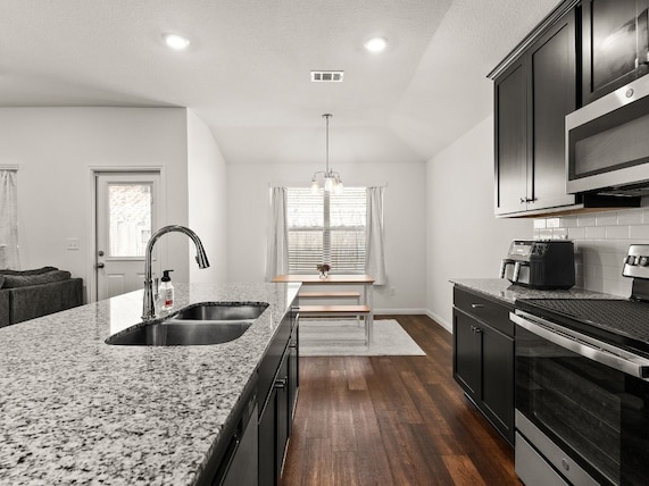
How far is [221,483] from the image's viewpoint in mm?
743

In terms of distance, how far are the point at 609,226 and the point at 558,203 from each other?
0.38 metres

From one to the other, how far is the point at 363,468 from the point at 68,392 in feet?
5.82

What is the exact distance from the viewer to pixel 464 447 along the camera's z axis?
2.40 m

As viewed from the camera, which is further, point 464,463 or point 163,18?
point 163,18

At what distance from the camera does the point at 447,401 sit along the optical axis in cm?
309

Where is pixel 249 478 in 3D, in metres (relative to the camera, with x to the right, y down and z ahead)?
(-0.18, 0.58, 1.03)

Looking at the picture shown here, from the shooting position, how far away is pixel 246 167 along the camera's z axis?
666 centimetres

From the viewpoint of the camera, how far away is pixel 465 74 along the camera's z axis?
11.6 feet

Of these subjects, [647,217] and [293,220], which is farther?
[293,220]

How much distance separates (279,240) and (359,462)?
459 cm

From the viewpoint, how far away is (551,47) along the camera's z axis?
2.25 metres

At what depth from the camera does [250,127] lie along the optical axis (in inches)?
226

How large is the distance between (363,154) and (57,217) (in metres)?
4.11

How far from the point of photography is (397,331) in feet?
17.7

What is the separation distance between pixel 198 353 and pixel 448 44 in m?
2.97

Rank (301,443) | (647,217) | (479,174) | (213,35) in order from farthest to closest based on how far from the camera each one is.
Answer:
(479,174), (213,35), (301,443), (647,217)

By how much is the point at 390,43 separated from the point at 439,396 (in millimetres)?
2696

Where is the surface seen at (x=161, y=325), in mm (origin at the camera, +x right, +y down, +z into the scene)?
(-652, 330, 1690)

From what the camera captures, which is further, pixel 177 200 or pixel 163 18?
pixel 177 200

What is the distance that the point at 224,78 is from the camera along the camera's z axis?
12.7 ft

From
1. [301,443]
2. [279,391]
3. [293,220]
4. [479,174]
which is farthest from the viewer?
[293,220]

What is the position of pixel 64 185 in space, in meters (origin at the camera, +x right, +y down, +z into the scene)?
(-2.91, -0.64, 4.72)
